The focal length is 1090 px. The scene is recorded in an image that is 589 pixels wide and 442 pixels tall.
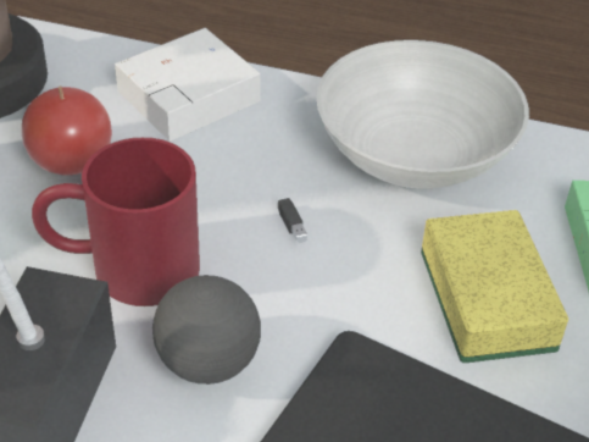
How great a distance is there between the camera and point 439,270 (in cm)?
72.3

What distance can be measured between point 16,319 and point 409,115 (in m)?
0.39

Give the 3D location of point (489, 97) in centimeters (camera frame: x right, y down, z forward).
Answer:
(15.1, -9.6, 84.9)

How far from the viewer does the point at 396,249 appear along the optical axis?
769 mm

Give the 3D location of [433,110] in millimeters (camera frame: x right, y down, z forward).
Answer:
(110, -88, 870)

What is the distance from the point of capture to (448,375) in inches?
26.56

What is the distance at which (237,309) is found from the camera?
25.37 inches

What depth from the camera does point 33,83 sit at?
864 mm

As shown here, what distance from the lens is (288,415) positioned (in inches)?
25.55

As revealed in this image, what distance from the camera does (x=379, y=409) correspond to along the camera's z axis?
0.65 meters

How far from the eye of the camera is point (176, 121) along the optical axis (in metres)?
0.84

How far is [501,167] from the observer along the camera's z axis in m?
0.83

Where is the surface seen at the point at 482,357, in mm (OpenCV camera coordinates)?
(119, 86, 695)
